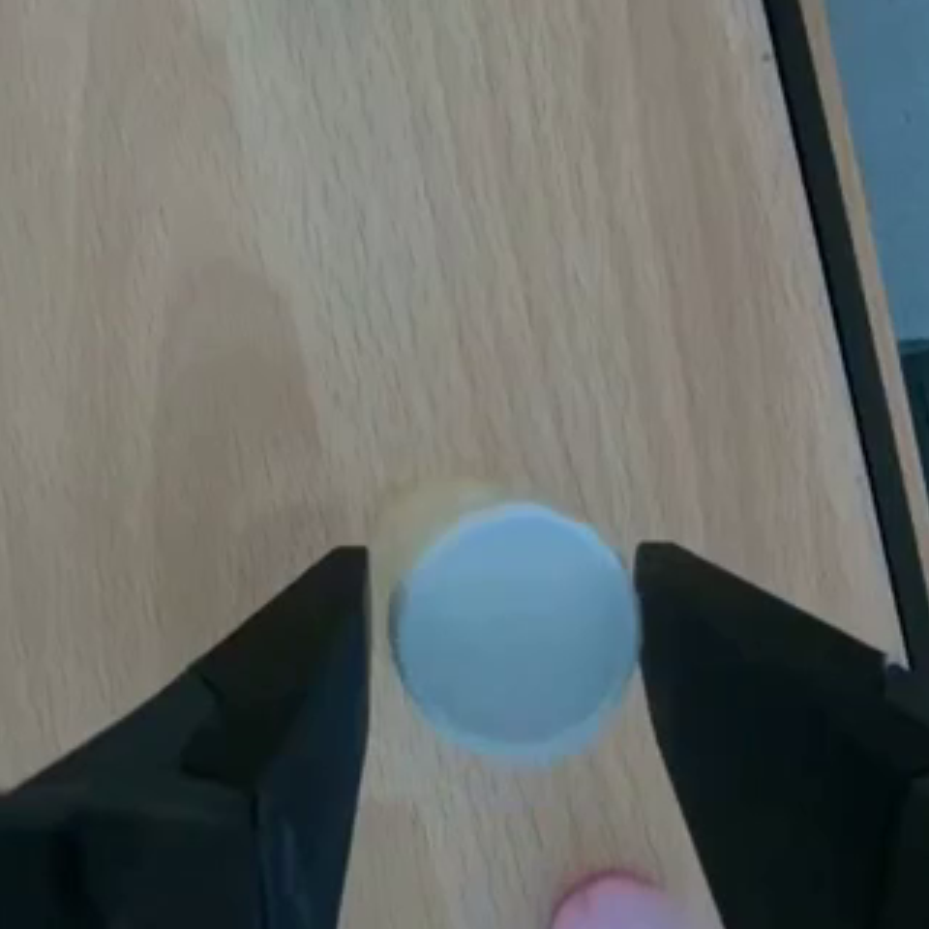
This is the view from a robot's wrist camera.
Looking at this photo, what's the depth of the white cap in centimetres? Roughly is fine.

It's roughly 10 cm from the lens.

